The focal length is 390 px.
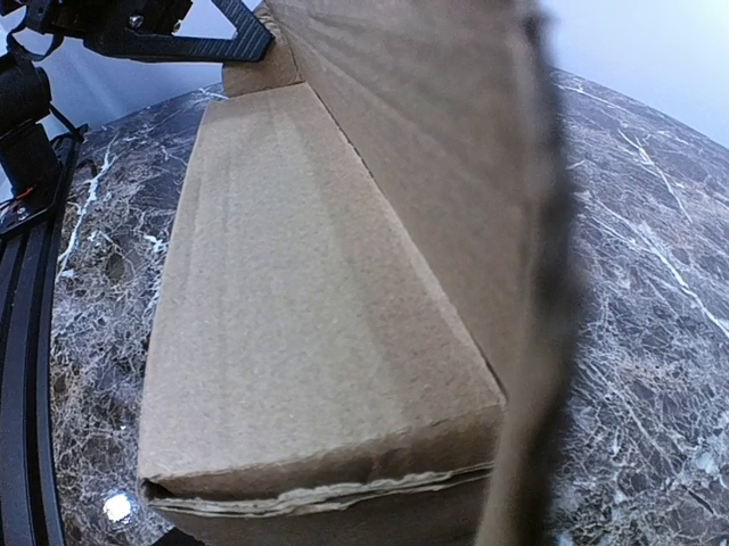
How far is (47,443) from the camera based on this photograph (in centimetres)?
13.5

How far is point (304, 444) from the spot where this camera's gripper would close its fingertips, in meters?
0.058

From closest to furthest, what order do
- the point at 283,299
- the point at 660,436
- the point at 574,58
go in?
the point at 283,299 → the point at 660,436 → the point at 574,58

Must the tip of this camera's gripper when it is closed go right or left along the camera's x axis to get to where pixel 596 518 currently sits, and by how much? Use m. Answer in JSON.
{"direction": "right", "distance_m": 0.089}

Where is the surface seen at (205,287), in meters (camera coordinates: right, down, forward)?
(-0.027, 0.002, 0.068)

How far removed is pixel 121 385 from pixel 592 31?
722 millimetres

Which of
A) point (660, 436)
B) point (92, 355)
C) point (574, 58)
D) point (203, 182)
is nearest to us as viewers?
point (203, 182)

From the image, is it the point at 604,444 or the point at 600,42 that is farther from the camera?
the point at 600,42

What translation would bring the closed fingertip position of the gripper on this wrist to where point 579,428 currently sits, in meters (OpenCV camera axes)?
(0.091, 0.011, 0.038)

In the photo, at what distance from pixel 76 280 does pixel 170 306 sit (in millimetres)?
216

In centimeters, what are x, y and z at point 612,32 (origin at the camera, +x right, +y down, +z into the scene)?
(39.7, -37.1, 42.7)

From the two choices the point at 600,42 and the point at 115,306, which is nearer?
the point at 115,306

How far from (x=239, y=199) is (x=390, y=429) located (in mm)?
66

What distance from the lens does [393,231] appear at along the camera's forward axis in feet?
0.254

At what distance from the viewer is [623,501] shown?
0.106m

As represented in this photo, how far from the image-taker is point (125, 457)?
0.133 meters

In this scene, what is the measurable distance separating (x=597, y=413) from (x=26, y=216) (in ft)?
1.463

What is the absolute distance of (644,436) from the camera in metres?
0.123

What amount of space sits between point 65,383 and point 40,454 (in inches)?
1.61

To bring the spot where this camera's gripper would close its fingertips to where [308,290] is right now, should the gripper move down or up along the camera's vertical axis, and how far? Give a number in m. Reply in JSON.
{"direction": "up", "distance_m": 0.049}

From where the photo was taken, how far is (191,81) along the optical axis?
515 mm

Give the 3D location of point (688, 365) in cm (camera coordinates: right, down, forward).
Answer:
(16.8, 4.6, 14.2)

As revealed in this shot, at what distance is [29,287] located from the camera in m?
0.216

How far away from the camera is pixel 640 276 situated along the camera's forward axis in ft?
0.613

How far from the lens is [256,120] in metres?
0.132

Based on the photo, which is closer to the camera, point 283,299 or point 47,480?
point 283,299

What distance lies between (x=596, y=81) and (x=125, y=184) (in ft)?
2.196
